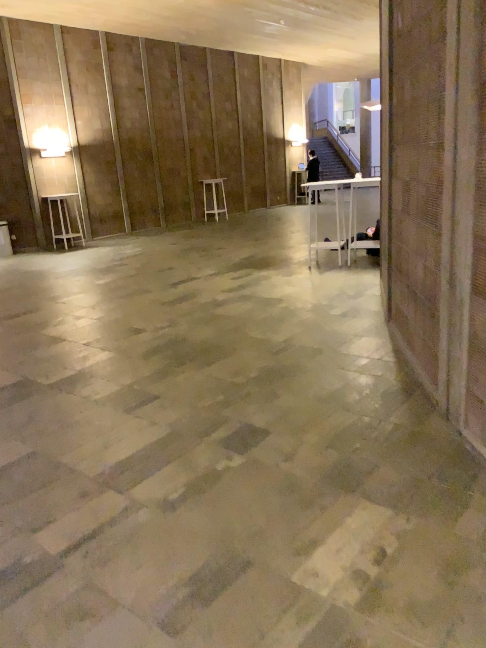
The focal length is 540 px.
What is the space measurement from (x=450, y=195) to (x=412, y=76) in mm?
1089

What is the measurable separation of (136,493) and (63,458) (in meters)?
0.63

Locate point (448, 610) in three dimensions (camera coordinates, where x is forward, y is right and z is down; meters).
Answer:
(1.85, 0.71, 1.01)

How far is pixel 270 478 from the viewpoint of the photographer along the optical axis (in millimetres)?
2699

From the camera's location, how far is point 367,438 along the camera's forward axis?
9.86 ft

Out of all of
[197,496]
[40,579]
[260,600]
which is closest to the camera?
[260,600]

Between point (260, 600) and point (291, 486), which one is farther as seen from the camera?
point (291, 486)

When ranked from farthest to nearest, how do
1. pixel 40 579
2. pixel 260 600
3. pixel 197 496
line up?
pixel 197 496, pixel 40 579, pixel 260 600

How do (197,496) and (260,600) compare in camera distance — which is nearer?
(260,600)

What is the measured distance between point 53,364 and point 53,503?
81.8 inches

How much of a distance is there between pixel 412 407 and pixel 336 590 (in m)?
1.60

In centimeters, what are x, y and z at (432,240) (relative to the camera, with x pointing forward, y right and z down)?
(328, 116, -47)

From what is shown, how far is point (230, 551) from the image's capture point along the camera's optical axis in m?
2.21

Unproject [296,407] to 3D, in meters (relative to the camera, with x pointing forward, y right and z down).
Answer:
(3.45, 0.35, 0.58)

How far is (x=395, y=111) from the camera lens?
363 centimetres

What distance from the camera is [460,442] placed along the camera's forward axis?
2.86m

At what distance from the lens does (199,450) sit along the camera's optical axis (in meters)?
3.01

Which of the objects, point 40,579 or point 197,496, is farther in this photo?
point 197,496

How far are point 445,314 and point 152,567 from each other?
1968 mm

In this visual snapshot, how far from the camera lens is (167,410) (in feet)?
11.6

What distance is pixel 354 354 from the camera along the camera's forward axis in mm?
4258

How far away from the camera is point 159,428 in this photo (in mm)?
3312

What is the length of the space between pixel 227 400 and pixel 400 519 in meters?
1.56
